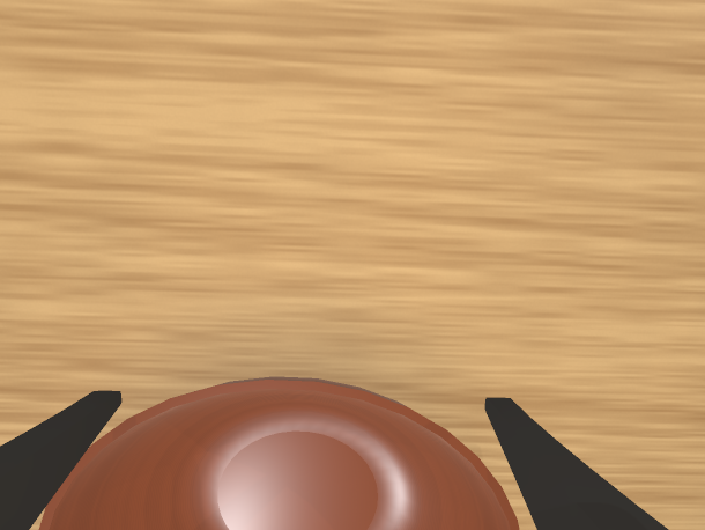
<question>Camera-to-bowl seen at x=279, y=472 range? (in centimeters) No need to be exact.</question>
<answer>17</answer>
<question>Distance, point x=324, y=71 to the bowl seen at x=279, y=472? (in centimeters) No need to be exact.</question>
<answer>16</answer>
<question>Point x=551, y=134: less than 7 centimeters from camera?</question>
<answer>No</answer>
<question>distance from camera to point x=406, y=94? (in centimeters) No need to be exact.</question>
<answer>14</answer>
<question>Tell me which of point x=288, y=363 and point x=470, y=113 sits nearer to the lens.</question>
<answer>point x=470, y=113</answer>
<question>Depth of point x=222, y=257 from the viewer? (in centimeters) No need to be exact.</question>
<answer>15</answer>
